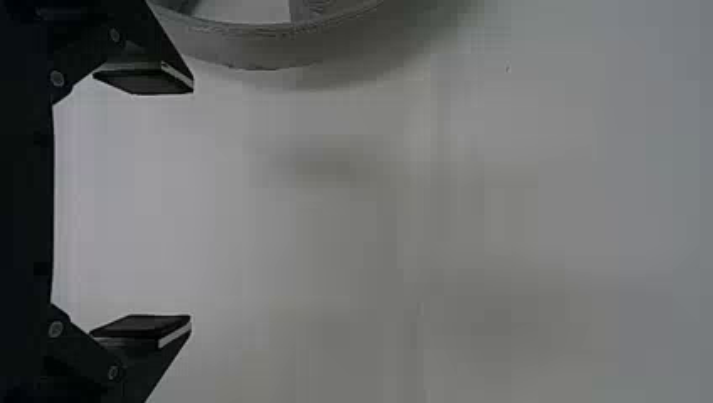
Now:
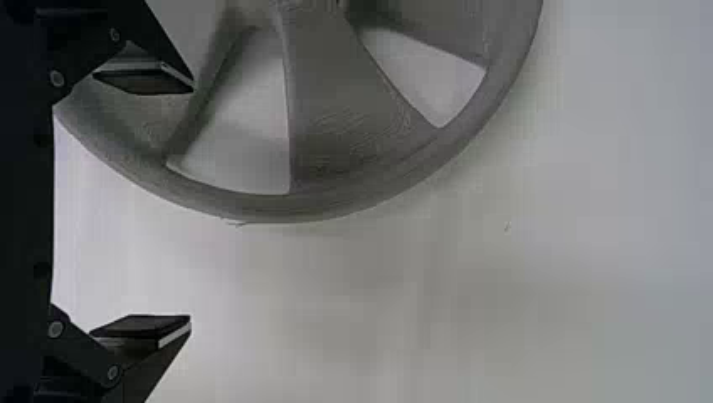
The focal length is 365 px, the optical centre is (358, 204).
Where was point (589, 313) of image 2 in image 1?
[601, 143]
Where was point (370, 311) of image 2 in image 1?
[384, 162]
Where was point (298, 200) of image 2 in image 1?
[303, 28]
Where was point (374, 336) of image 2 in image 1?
[390, 187]
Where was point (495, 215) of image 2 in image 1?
[496, 57]
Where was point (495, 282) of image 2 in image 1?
[504, 122]
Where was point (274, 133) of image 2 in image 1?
out of view
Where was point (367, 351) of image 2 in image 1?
[385, 202]
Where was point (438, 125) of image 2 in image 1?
out of view
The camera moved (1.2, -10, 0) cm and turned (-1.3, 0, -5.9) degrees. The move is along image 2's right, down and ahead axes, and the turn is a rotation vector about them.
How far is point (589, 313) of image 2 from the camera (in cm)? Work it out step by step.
In image 1: (601, 143)
Lens distortion: small
Corrected for the turn = (601, 143) rotated by (1.3, 0, 5.9) degrees = (607, 160)
Disparity in y = 160 − 313 = -153 px
Pixels from centre = 160 − 204 = -44 px
Depth = (focal length × move down − pixels from centre × move ahead) ÷ disparity = (365 × (-10) − (-44) × 0) ÷ (-153) = (-3650 − 0) ÷ (-153) = -3650 ÷ (-153) = 23.9 cm
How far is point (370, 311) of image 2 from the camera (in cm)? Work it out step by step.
In image 1: (384, 162)
Lens distortion: small
Corrected for the turn = (384, 162) rotated by (1.3, 0, 5.9) degrees = (389, 157)
Disparity in y = 157 − 311 = -154 px
Pixels from centre = 157 − 204 = -47 px
Depth = (focal length × move down − pixels from centre × move ahead) ÷ disparity = (365 × (-10) − (-47) × 0) ÷ (-154) = (-3650 − 0) ÷ (-154) = -3650 ÷ (-154) = 23.7 cm
